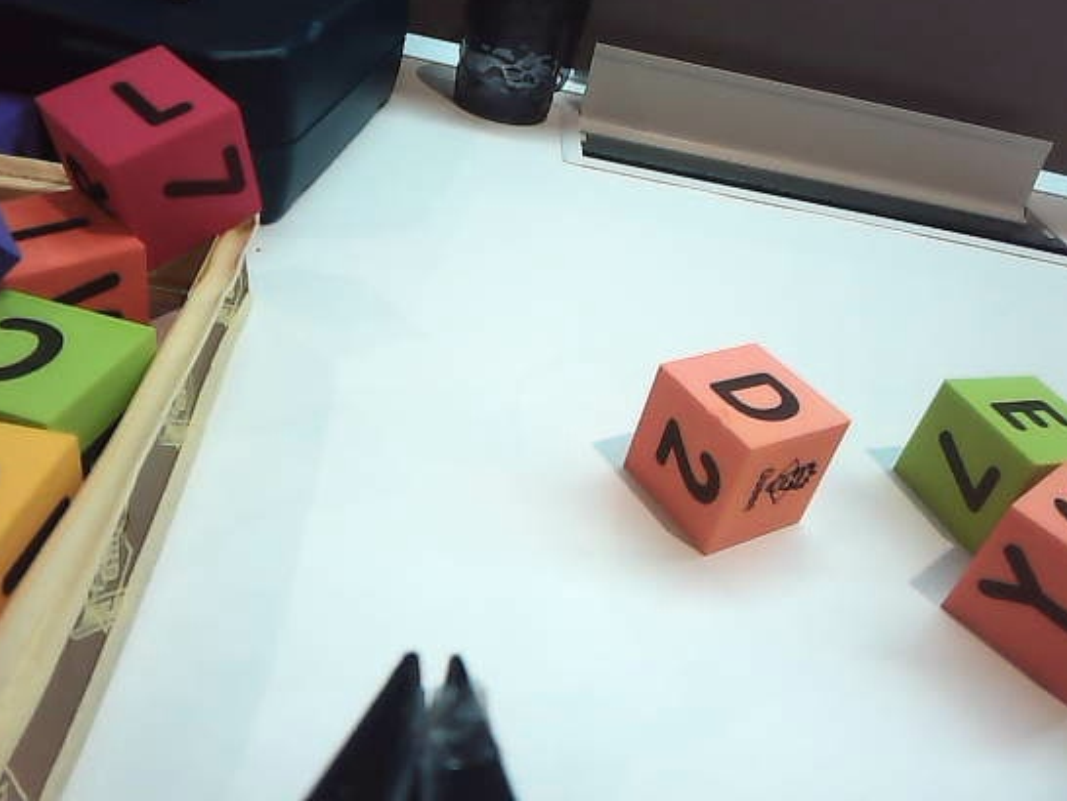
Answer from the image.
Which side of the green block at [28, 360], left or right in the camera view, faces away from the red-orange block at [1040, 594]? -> Left
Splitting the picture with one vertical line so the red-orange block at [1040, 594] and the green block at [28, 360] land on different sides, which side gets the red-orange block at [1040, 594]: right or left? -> Right
